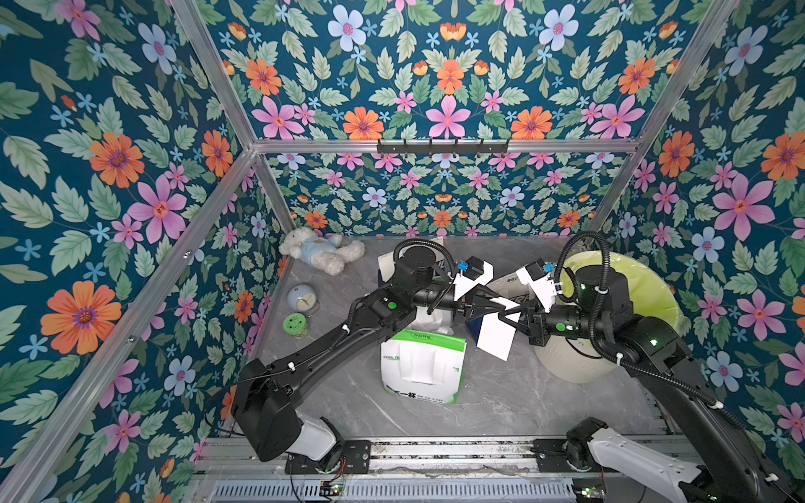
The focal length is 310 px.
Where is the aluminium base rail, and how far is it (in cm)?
(400, 459), 76.2 cm
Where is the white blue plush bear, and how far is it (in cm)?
(323, 252), 106.8 cm
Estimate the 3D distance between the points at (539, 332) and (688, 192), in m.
0.64
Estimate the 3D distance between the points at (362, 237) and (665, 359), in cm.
105.3
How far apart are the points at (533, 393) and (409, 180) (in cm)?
77.6
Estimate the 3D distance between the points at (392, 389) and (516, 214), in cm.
78.0
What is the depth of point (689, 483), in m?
0.46
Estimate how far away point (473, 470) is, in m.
0.74
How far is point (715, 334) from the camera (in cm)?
73.9
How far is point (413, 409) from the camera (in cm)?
82.4
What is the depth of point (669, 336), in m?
0.44
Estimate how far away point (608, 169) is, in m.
1.03
